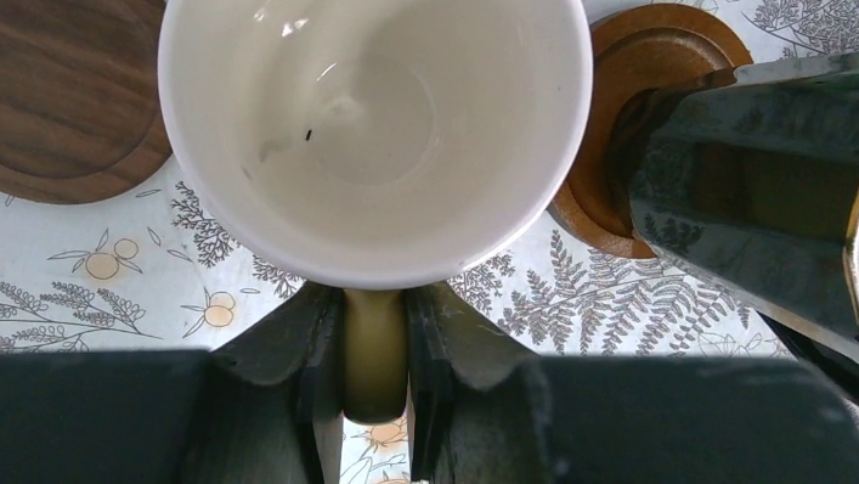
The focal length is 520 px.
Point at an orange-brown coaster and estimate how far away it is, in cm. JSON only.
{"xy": [655, 52], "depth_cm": 21.8}
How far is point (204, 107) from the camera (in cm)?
10.2
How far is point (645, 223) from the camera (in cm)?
19.2
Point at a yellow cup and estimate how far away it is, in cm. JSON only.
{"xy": [374, 83], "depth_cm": 14.0}
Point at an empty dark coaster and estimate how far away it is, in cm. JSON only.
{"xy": [38, 71], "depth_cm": 17.8}
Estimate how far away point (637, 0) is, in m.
0.224
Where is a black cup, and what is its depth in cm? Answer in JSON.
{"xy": [772, 192], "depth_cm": 13.5}
